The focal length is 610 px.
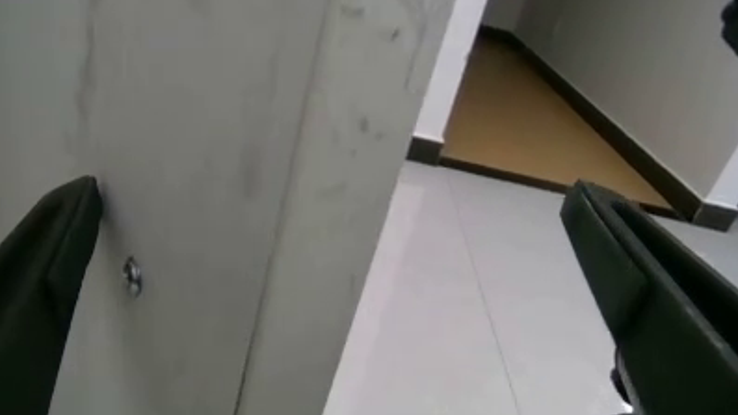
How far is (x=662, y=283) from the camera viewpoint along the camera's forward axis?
101 mm

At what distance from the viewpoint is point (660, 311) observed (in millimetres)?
102

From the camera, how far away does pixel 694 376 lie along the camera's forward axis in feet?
0.305

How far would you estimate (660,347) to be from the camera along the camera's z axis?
0.102m

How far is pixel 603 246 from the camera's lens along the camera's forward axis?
117mm

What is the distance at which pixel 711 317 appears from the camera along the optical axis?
97 millimetres

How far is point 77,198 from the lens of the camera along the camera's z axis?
0.112 meters
